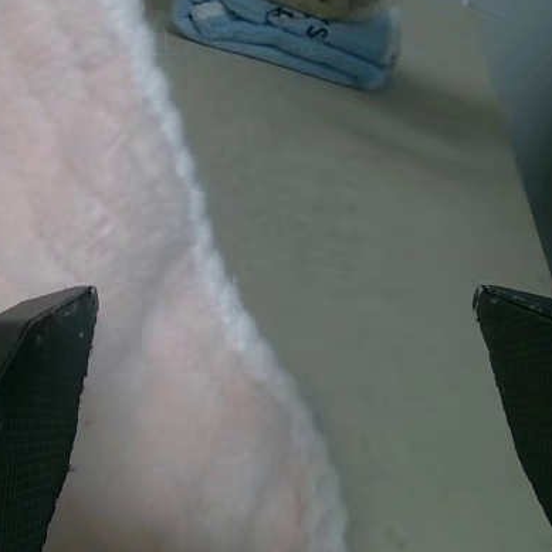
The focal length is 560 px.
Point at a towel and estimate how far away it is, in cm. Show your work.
Location: (354, 54)
Edge pixels: (173, 18), (397, 51)
Apparent span = √((397 - 173)² + (51 - 18)²) = 226 px
Physical span ≈ 15.8 cm
Depth = focal length · physical span / apparent span = 560 · 15.8 / 226 = 39.2 cm
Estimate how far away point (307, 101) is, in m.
0.357
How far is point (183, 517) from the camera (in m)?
0.136
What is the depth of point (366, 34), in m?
0.379
